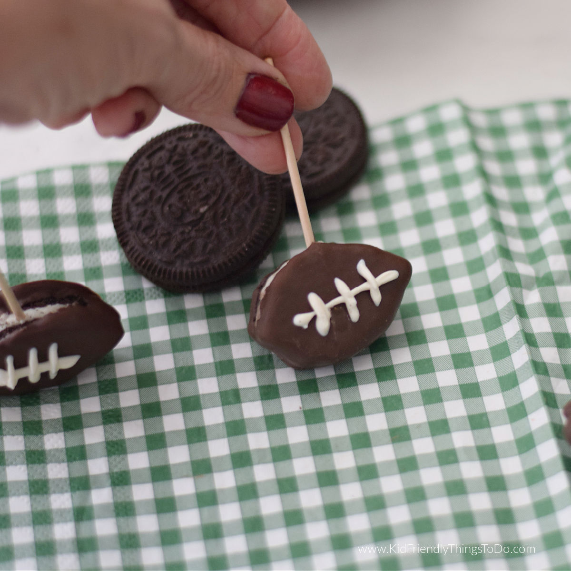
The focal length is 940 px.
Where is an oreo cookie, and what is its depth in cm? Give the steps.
Position in the image: (194, 211)
Endpoints: (120, 174), (269, 248)
Apparent span = √((269 − 120)² + (248 − 174)²) = 166 px
Real span ≈ 4.4 cm
Distance = focal length × real span / apparent span = 940 × 4.4 / 166 = 24.9 cm
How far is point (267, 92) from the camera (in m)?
0.218
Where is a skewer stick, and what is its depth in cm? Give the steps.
Position in the image: (296, 181)
Endpoints: (268, 57), (309, 244)
Apparent span = √((309 − 268)² + (244 − 57)²) = 191 px
Real span ≈ 4.9 cm
Distance = focal length × real span / apparent span = 940 × 4.9 / 191 = 24.1 cm
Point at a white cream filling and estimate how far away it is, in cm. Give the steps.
Position in the image: (266, 287)
Endpoints: (256, 320), (286, 260)
Apparent span = √((286 − 256)² + (320 − 260)²) = 67 px
Real span ≈ 1.7 cm
Distance = focal length × real span / apparent span = 940 × 1.7 / 67 = 23.9 cm
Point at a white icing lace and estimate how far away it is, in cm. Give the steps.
Position in the image: (343, 299)
Endpoints: (296, 325), (395, 270)
Apparent span = √((395 − 296)² + (325 − 270)²) = 113 px
Real span ≈ 2.8 cm
Distance = focal length × real span / apparent span = 940 × 2.8 / 113 = 23.3 cm
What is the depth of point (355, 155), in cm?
26.4
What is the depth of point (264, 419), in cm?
23.9
